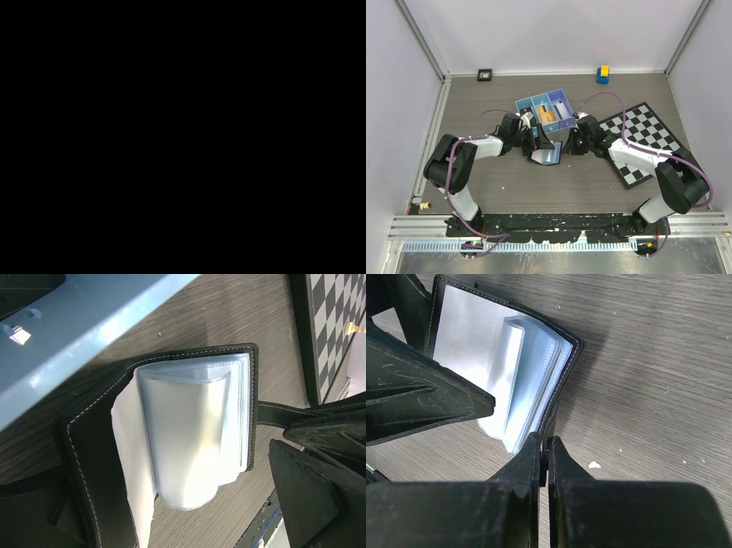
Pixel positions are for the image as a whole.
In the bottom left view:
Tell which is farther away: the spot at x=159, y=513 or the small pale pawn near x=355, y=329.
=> the small pale pawn near x=355, y=329
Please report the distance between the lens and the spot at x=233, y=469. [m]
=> 0.168 metres
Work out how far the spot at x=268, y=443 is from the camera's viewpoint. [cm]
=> 32.8 centimetres
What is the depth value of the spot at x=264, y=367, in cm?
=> 26.5 centimetres
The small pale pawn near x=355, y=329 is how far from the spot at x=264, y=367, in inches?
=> 10.3 inches
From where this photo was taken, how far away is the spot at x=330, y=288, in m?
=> 0.296 metres
